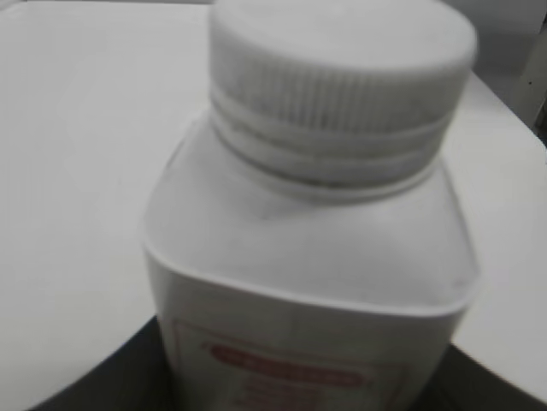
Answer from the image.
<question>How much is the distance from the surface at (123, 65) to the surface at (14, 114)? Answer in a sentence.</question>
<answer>The surface at (123, 65) and the surface at (14, 114) are 0.116 m apart.</answer>
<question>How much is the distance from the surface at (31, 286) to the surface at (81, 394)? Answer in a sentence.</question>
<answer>The surface at (31, 286) and the surface at (81, 394) are 0.148 m apart.</answer>
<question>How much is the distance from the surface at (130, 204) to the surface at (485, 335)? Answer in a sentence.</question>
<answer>The surface at (130, 204) and the surface at (485, 335) are 0.192 m apart.</answer>
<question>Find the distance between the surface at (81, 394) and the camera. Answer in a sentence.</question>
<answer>The estimated depth of the surface at (81, 394) from the camera is 0.070 m.</answer>
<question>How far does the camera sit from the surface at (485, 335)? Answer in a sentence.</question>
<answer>The picture puts the surface at (485, 335) at a depth of 0.179 m.</answer>
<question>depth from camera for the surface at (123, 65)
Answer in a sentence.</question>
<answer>In this image, the depth of the surface at (123, 65) is roughly 0.405 m.</answer>
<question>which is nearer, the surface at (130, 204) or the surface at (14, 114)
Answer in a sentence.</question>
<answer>Comparing how far the surface at (130, 204) and the surface at (14, 114) are from the camera, the nearer is the surface at (130, 204).</answer>
